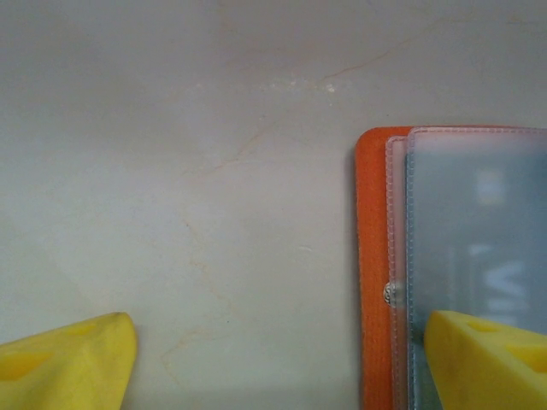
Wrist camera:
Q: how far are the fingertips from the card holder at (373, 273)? approximately 0.033 m
